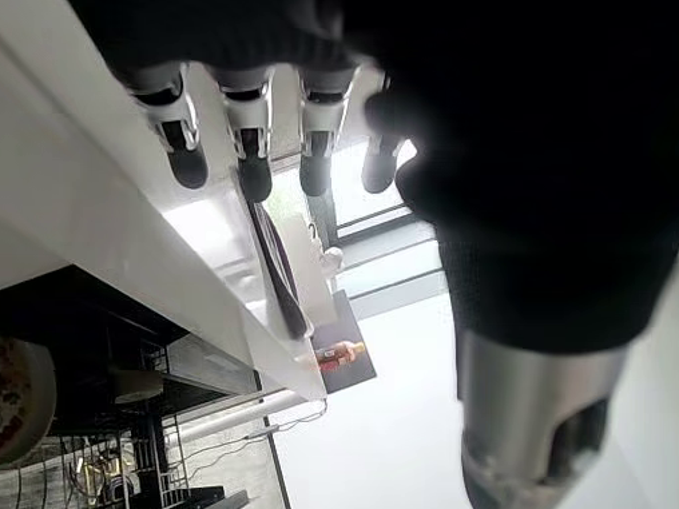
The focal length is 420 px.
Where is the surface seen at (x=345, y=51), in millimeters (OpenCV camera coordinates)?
(1, -34, 72)

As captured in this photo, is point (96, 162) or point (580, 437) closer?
point (580, 437)

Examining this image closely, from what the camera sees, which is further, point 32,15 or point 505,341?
point 32,15

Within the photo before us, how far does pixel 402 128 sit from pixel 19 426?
524 mm

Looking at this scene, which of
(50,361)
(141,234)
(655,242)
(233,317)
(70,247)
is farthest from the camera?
(50,361)

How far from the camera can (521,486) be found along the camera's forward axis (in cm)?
6.8

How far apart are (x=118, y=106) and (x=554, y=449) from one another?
0.16 metres

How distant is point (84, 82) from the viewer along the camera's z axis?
0.13 metres

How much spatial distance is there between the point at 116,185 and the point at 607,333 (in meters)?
0.16

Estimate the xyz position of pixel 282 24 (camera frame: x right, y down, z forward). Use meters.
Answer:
(-0.010, -0.037, 0.071)

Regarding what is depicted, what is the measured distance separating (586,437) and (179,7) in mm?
94

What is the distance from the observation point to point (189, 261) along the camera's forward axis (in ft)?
0.73

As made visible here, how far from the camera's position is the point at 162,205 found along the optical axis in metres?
0.19

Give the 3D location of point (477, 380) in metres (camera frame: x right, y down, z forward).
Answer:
(0.022, 0.020, 0.067)

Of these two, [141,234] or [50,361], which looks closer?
[141,234]

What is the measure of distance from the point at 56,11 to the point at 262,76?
0.06m

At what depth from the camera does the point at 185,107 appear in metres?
0.12

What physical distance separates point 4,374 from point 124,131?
0.41 m

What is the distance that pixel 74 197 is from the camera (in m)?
0.14

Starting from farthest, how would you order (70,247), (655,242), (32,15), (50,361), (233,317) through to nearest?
(50,361) → (233,317) → (70,247) → (32,15) → (655,242)

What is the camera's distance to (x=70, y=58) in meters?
0.12

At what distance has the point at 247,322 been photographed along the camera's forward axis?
316 mm

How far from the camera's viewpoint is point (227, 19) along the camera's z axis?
70 millimetres
